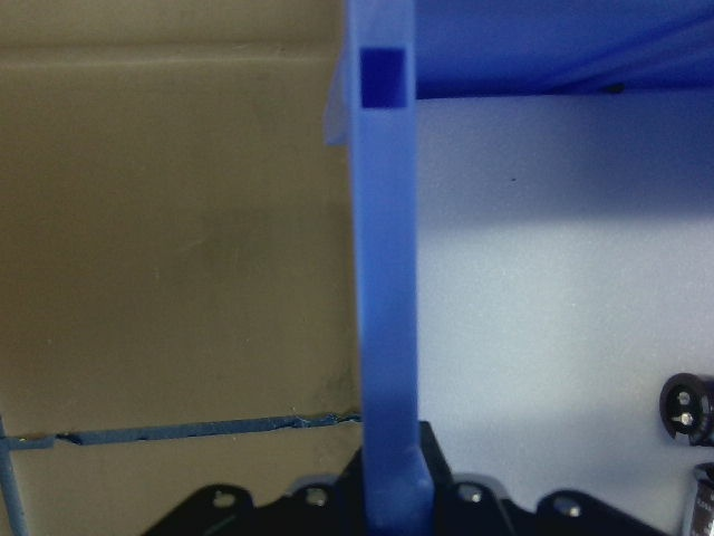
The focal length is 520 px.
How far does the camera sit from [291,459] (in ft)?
1.150

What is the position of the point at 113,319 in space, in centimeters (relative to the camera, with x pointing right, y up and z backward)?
(-15.3, -3.3, -31.8)

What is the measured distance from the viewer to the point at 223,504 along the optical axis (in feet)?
0.363

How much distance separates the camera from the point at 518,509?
113 mm

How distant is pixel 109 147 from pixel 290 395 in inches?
7.37

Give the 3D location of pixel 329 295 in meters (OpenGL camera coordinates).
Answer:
(-0.020, -0.018, -0.327)

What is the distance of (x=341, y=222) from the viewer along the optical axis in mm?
318

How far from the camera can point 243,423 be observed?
342mm

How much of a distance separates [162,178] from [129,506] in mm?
222

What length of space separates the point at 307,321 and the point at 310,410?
0.063m

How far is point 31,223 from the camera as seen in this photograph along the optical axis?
30.1 cm

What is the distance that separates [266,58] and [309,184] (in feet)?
0.245

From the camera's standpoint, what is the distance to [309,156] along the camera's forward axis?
30.7 centimetres

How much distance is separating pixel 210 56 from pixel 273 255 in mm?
119

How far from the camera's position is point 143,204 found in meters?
0.305

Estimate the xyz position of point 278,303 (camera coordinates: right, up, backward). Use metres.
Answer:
(-0.052, -0.023, -0.325)

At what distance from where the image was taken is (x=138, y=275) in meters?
0.314

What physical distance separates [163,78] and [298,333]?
0.170m
